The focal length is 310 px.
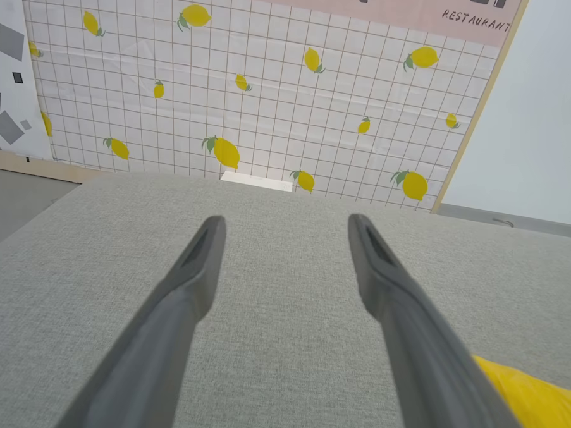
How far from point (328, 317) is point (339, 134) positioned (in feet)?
2.342

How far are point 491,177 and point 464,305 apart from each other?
100.8cm

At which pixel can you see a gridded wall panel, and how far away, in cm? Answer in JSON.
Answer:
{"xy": [262, 87], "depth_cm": 82.1}

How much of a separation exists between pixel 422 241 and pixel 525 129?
0.920m

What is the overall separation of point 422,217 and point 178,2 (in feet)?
2.453

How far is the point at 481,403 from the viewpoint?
53 millimetres

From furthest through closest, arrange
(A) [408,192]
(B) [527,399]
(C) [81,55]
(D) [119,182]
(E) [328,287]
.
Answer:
(A) [408,192] → (C) [81,55] → (D) [119,182] → (E) [328,287] → (B) [527,399]

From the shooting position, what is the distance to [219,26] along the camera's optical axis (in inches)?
29.29

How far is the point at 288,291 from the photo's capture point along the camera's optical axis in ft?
0.884

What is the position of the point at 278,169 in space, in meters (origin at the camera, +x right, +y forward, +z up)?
(-0.021, 0.943, 0.141)

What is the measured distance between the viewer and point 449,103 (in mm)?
832

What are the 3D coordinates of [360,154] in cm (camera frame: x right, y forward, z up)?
(22.1, 91.3, 17.8)

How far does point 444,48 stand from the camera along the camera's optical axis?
76.2 cm

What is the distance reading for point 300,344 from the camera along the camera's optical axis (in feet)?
0.750

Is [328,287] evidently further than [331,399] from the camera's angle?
Yes

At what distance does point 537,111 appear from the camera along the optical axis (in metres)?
0.961

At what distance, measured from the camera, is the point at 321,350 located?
227 millimetres

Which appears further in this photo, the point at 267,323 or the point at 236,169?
the point at 236,169
